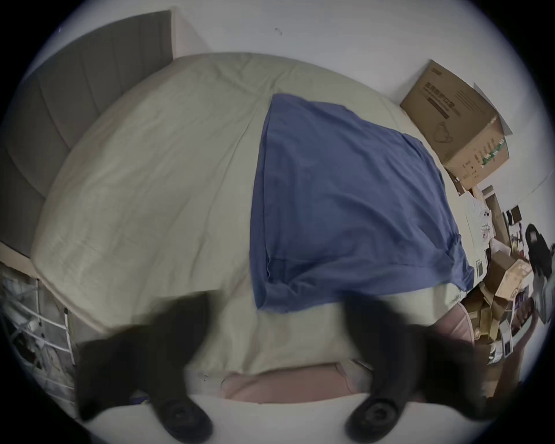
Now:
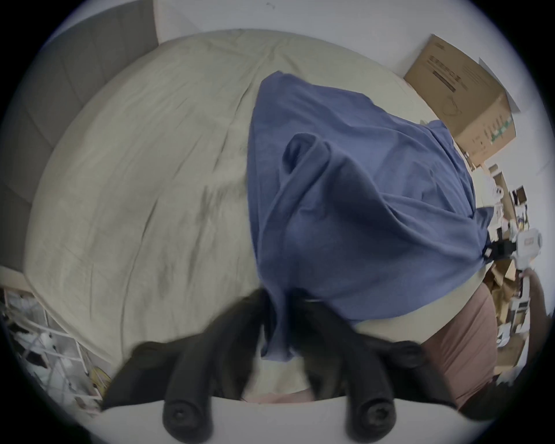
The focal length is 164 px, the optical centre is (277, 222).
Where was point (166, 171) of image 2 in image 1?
[180, 200]
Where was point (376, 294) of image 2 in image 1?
[324, 301]
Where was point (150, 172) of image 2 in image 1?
[168, 199]
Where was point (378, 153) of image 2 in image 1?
[343, 192]
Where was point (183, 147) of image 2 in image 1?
[193, 183]
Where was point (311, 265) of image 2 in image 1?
[274, 275]
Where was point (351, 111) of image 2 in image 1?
[328, 153]
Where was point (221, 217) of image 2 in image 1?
[218, 238]
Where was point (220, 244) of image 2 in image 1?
[215, 256]
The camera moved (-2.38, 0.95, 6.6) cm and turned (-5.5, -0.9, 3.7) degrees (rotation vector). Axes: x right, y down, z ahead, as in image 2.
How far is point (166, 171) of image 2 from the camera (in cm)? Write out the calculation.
Same point in image 1: (180, 200)
Lens distortion: too large to triangulate
Estimated depth: about 13.0 cm
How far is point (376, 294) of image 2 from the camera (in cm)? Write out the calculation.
Same point in image 1: (324, 301)
Lens distortion: too large to triangulate
Estimated depth: about 12.1 cm
